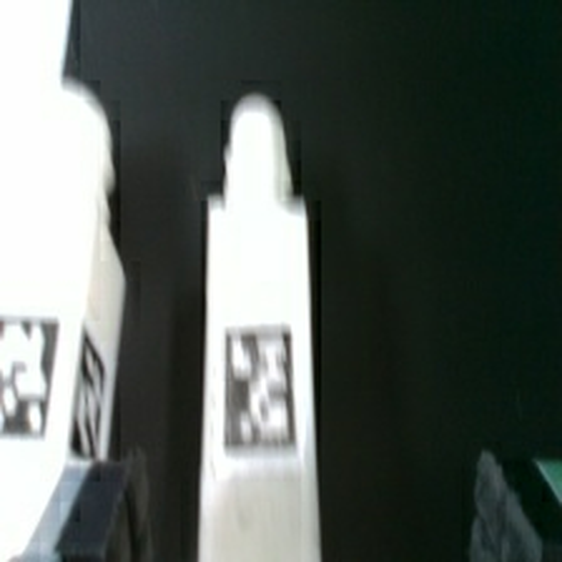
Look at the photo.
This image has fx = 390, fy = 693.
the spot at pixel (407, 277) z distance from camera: 0.159 m
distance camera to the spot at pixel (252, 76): 0.183 m
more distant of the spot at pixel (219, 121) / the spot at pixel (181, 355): The spot at pixel (219, 121)
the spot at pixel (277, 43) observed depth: 0.189 m
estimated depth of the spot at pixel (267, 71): 0.184 m
